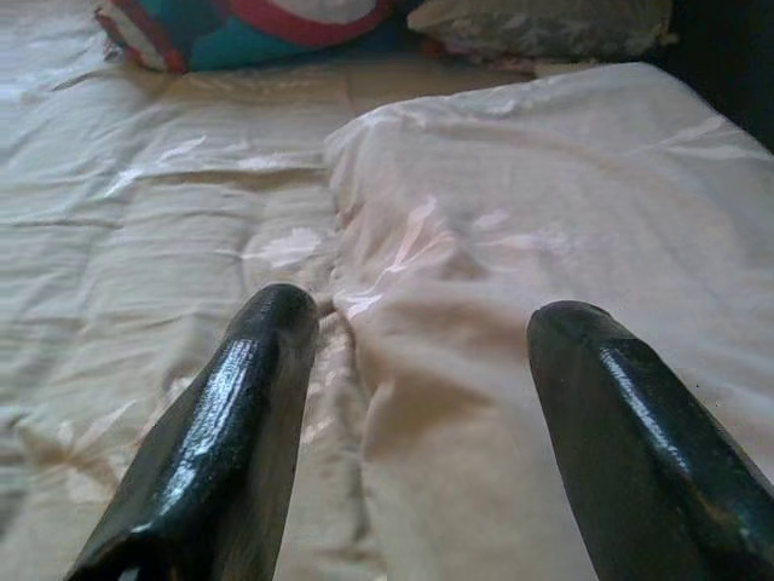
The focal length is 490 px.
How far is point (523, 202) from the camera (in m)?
0.376
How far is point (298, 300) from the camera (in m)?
0.095
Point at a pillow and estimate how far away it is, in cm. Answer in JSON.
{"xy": [165, 35], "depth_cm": 67.0}
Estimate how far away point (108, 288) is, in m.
0.426
